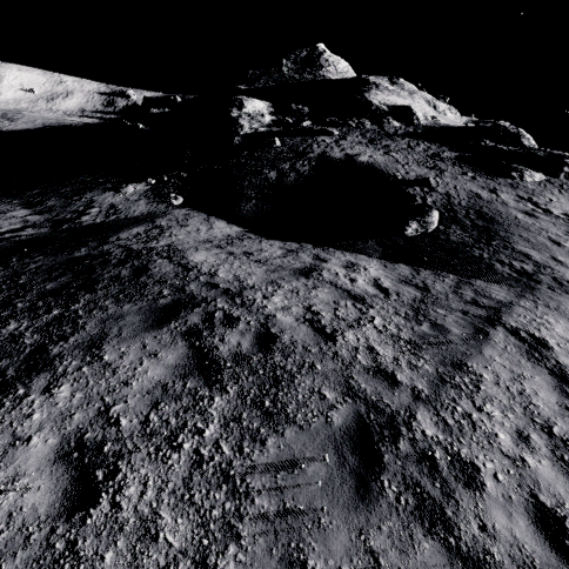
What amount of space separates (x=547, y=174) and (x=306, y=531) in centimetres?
2579

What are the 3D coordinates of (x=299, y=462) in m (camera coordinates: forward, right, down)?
(4.32, 0.15, 2.04)

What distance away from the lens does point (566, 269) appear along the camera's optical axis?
11302 mm

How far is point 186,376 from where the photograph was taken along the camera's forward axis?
536cm

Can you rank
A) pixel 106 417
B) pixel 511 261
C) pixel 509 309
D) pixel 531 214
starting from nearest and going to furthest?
1. pixel 106 417
2. pixel 509 309
3. pixel 511 261
4. pixel 531 214

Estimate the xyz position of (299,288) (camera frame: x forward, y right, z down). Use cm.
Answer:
(849, 30, 9)

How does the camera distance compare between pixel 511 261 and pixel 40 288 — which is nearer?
pixel 40 288

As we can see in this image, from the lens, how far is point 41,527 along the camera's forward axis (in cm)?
337

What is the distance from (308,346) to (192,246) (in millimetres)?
6442

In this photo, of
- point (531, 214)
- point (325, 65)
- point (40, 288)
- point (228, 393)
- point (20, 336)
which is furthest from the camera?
point (325, 65)

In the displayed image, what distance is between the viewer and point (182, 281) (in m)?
8.22

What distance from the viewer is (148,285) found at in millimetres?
7985

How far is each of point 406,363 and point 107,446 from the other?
4459 mm

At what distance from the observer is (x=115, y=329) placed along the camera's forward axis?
621 centimetres

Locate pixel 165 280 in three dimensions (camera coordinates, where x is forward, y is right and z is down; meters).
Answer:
(8.25, -2.69, -0.09)

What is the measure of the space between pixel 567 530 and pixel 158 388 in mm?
4883

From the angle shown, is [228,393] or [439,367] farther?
[439,367]

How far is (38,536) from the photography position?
3300mm

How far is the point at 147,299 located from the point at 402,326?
5.06 metres

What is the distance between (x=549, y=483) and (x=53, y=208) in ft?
59.2

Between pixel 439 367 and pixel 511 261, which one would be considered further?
pixel 511 261

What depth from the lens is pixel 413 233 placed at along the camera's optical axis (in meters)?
13.8

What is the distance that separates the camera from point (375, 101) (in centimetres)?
3396
